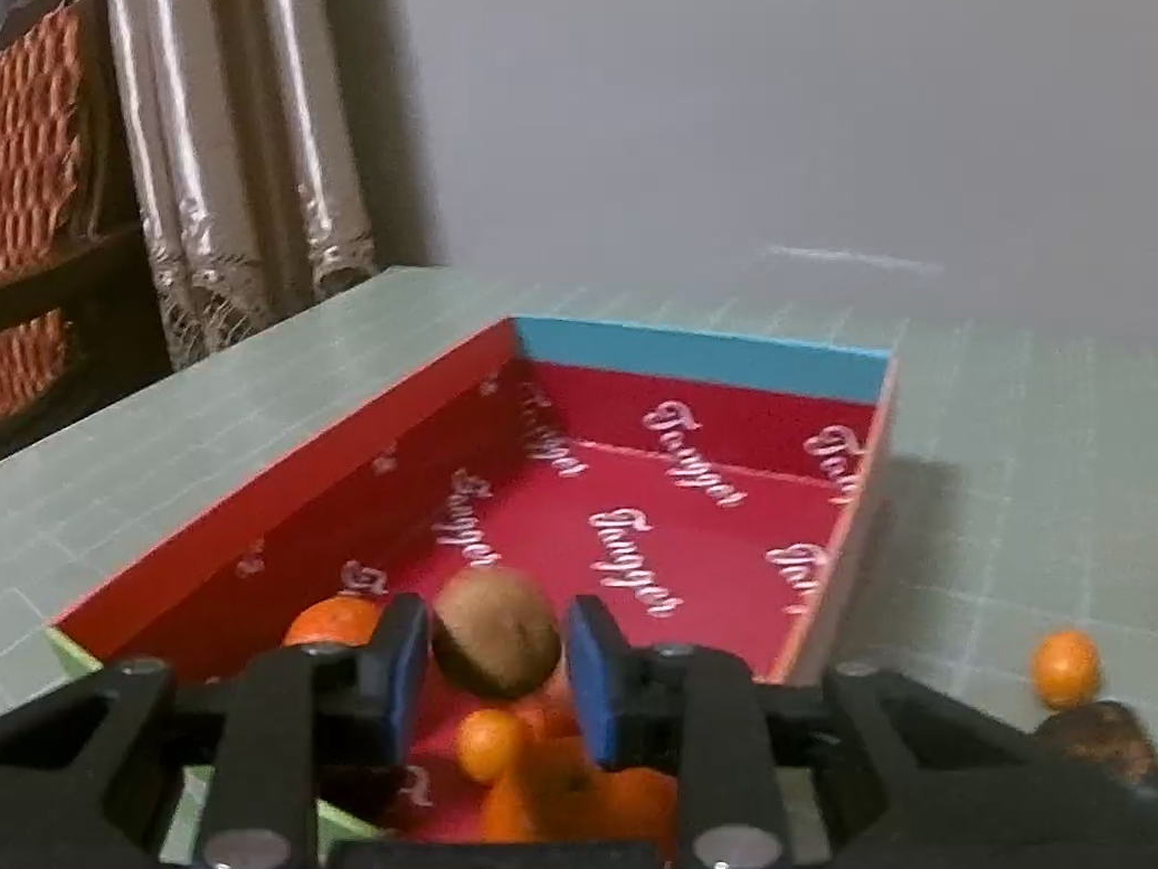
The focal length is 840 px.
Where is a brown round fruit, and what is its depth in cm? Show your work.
Pixel: (494, 632)
Endpoints: (485, 566), (505, 705)
Size in the image = √((505 - 485)² + (705 - 566)²) = 140 px
Actual size ≈ 2.4 cm
Depth = focal length × actual size / size in the image = 840 × 2.4 / 140 = 14.4 cm
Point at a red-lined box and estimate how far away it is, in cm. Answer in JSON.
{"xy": [293, 492], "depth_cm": 26.9}
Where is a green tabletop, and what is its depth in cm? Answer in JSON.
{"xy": [1075, 438], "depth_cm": 31.2}
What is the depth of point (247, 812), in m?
0.06
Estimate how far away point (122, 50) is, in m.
0.65
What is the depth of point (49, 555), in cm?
34.1
